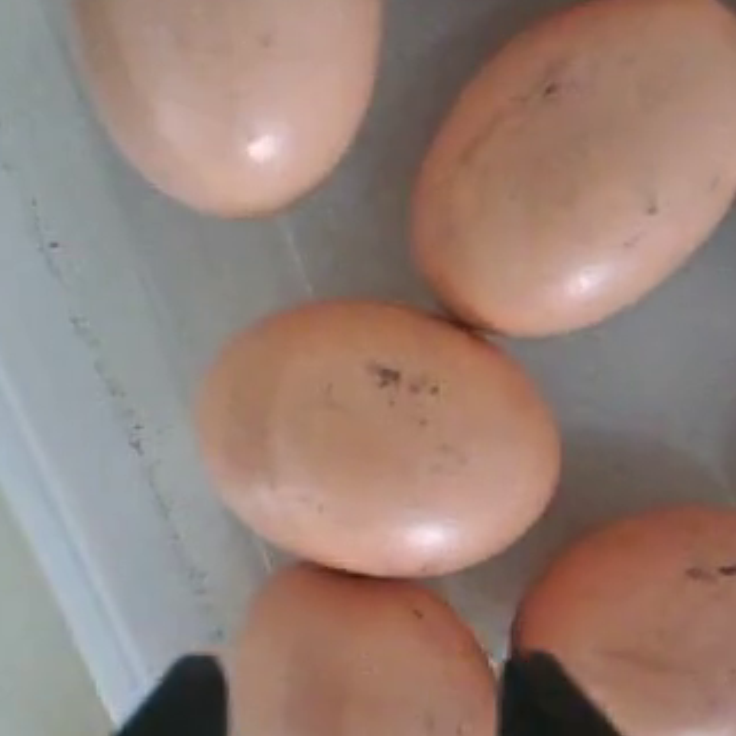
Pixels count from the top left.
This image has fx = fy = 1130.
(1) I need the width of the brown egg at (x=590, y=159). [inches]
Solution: 2 in
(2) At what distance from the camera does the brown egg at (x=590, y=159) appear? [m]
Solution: Estimated at 0.15 m.
